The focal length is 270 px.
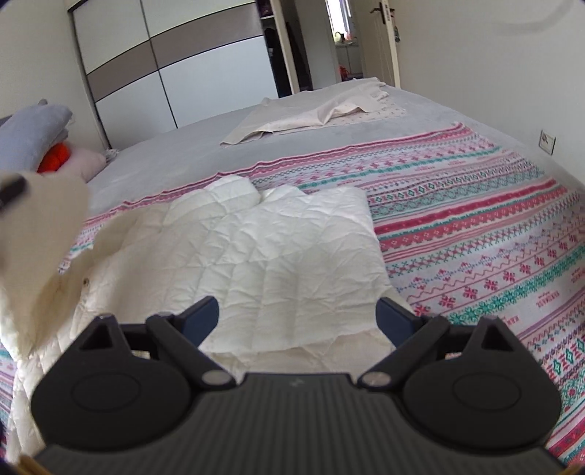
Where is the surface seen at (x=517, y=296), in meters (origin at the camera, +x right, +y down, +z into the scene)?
(0.211, 0.058, 0.189)

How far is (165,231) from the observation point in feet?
1.07

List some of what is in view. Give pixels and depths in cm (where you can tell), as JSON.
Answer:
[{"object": "doorway", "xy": [344, 40], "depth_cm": 347.2}, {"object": "wardrobe", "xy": [176, 69], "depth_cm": 165.5}, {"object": "grey blanket", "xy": [33, 135]}, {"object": "white quilted jacket", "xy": [285, 256], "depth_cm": 25.8}, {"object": "beige garment", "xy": [311, 113], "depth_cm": 71.4}, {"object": "grey bedspread", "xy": [176, 157], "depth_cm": 79.3}]

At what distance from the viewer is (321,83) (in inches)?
130.24

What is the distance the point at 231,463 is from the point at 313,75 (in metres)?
3.91

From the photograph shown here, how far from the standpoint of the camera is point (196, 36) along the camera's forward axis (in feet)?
4.97

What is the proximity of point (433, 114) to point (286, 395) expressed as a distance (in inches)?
31.37

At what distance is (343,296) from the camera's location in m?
0.21

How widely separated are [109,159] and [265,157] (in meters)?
1.17

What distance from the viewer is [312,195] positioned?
0.33 meters

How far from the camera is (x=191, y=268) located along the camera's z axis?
26.1cm

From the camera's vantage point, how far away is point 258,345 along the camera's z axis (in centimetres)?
19.1

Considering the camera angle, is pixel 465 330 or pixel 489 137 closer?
pixel 465 330

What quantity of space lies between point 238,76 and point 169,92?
0.57 meters

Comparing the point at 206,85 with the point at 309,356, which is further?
the point at 206,85

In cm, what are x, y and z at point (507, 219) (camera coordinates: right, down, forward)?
(27.4, -2.1, 27.1)

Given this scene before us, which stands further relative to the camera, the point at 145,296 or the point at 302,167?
the point at 302,167

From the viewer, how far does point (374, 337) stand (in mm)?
185
